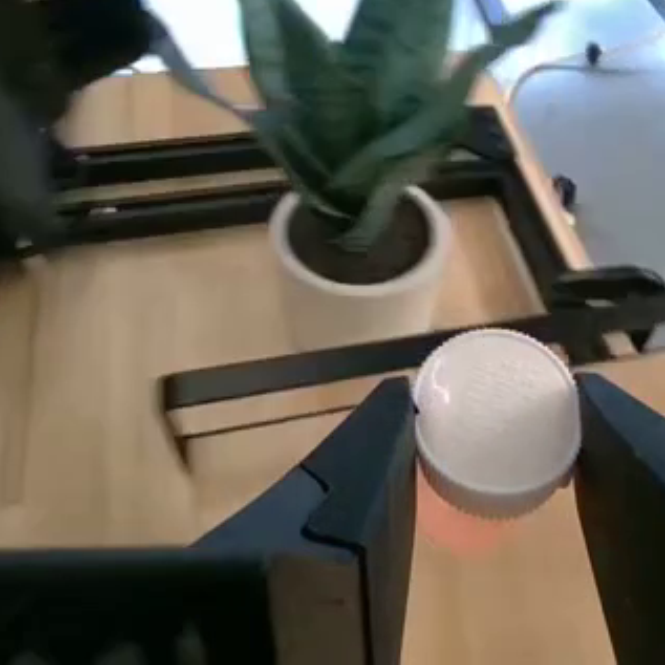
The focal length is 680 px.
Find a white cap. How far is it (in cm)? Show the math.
Pixel: (494, 410)
Opposite edges: (489, 327), (506, 519)
Span in the image = √((506 − 489)² + (519 − 327)²) = 193 px
Actual span ≈ 2.9 cm
Depth = focal length × actual span / span in the image = 680 × 2.9 / 193 = 10.2 cm
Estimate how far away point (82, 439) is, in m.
0.358
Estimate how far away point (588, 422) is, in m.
0.091
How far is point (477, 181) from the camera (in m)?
0.492
